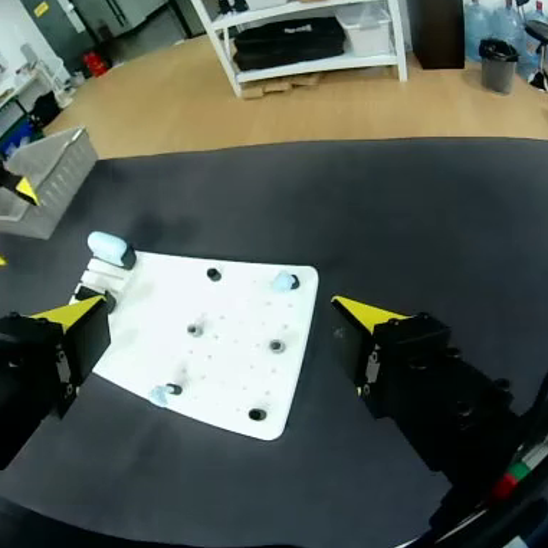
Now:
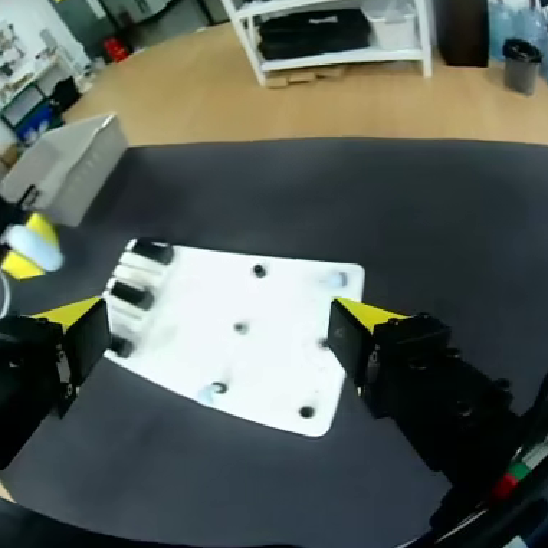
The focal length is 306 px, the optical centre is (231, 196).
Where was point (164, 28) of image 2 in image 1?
[143, 41]
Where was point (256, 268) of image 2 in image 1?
[211, 271]
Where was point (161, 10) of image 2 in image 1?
[141, 24]
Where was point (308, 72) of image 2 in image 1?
[283, 82]
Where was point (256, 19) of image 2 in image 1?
[232, 30]
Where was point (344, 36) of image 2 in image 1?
[319, 45]
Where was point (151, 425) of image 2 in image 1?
[114, 426]
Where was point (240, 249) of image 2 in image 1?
[201, 254]
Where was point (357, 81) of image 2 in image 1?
[332, 88]
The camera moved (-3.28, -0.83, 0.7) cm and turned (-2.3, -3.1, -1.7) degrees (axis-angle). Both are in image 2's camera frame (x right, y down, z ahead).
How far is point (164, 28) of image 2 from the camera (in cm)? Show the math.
In image 1: (143, 41)
Lens distortion: too large to triangulate
Depth by eye ≈ 367.9 cm
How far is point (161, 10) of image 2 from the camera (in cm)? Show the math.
In image 1: (141, 24)
Lens distortion: too large to triangulate
Depth by eye ≈ 346.6 cm
